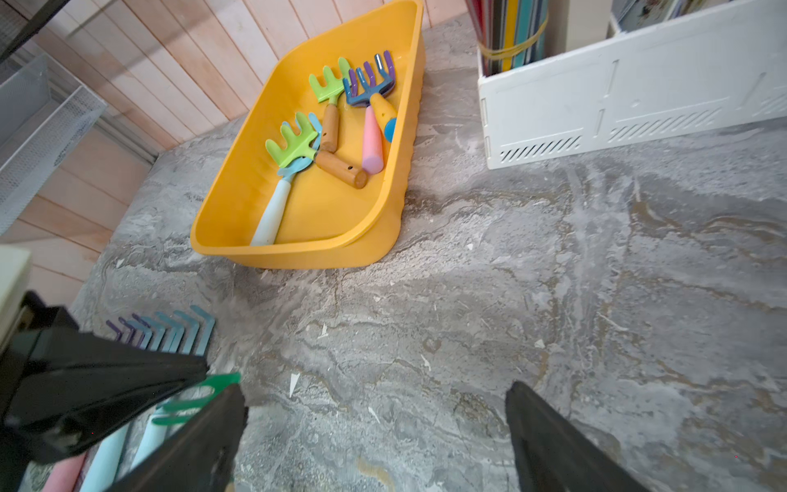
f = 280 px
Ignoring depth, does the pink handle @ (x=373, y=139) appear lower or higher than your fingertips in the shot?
higher

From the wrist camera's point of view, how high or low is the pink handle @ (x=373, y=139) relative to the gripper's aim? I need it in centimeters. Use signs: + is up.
4.5

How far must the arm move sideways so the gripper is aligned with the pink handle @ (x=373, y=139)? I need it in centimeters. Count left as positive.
0.8

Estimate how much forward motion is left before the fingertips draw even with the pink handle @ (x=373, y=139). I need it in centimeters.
28.2

